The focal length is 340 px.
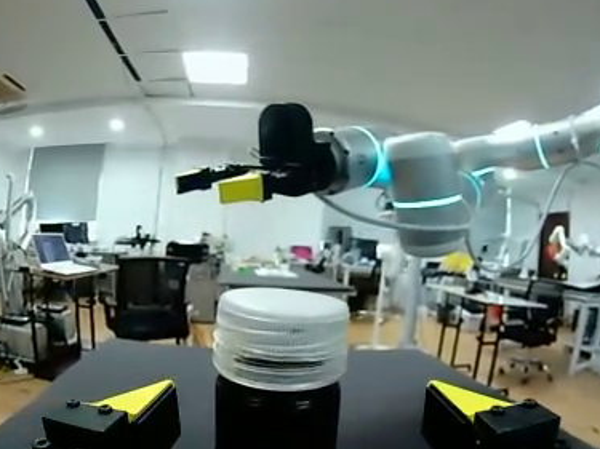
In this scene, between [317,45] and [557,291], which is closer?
[317,45]

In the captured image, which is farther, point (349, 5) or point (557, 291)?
point (557, 291)

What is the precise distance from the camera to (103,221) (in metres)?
3.818

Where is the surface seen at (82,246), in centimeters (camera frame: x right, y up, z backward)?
(-270.7, -21.7, -360.3)

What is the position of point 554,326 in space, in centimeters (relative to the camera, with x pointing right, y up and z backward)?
(221.3, -81.8, -223.0)

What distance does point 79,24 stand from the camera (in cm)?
165.5

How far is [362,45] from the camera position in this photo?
2160 millimetres

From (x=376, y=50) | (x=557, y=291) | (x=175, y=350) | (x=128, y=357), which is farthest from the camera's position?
(x=557, y=291)

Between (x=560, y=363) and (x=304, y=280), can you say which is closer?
(x=304, y=280)

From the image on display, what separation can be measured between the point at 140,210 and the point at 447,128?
12.285 ft

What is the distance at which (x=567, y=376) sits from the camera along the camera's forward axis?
2.253m

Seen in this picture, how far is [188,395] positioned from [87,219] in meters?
4.264

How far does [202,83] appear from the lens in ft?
9.143

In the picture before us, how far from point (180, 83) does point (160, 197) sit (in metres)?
1.637

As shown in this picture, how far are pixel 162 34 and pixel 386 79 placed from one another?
177.6cm

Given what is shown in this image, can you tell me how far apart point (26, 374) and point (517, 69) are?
420.1 cm

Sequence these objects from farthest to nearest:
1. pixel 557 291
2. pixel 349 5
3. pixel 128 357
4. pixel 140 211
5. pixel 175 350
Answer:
pixel 140 211 > pixel 557 291 > pixel 349 5 > pixel 175 350 > pixel 128 357

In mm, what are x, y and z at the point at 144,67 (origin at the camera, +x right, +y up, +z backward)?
(-1274, 1342, -2410)

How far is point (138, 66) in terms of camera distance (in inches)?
93.38

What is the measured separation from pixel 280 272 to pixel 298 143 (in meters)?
1.755

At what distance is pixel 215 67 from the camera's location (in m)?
2.450

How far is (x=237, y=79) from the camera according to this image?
8.677 ft

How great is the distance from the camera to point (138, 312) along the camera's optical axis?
1747mm
